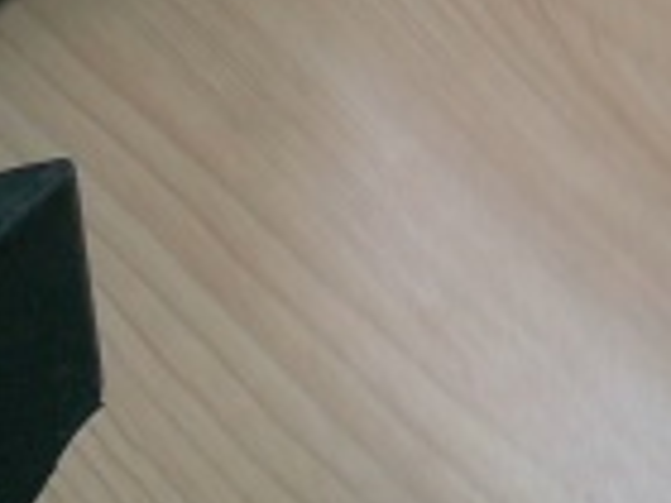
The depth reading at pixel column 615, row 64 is 27.5 centimeters.
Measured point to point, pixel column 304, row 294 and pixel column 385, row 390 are 3.2 centimeters apart.
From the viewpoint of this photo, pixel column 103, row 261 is 27.2 centimeters away.
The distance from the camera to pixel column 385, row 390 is 24.4 centimeters.
